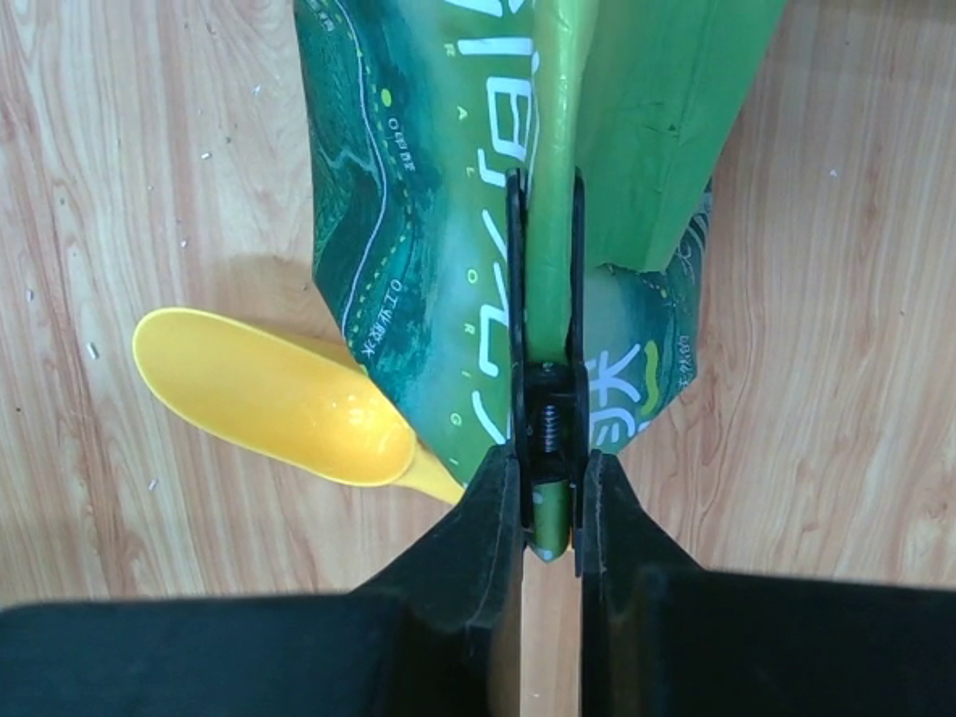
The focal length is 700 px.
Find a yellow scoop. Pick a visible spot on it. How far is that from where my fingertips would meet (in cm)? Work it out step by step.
Where the fingertips would meet: at (522, 467), depth ≈ 14.9 cm
Yellow scoop: at (273, 391), depth ≈ 29.7 cm
Ahead = object depth − fingertip depth = 29.7 − 14.9 = 14.8 cm
Right of the fingertips ≈ -11.3 cm
Down from the fingertips ≈ -1.5 cm
Straight-line distance = √(ahead² + right² + down²) = √(14.8² + (-11.3)² + (-1.5)²) = 18.7 cm
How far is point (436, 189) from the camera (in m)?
0.19
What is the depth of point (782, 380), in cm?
36.1
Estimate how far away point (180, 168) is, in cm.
29.8
